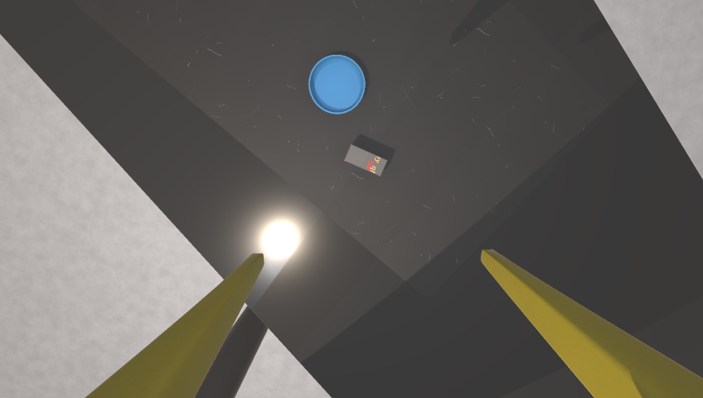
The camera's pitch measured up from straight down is 8 degrees.
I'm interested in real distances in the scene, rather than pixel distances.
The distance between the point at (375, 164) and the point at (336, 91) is 12.2 cm.
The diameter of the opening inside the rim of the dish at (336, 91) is 7.6 cm.
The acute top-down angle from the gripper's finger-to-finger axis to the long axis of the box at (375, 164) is 24 degrees.
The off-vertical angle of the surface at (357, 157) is 90 degrees.
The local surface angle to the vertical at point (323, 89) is 90 degrees.
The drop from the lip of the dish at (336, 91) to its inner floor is 1.3 cm.
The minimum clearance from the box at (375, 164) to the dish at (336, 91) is 4.5 cm.
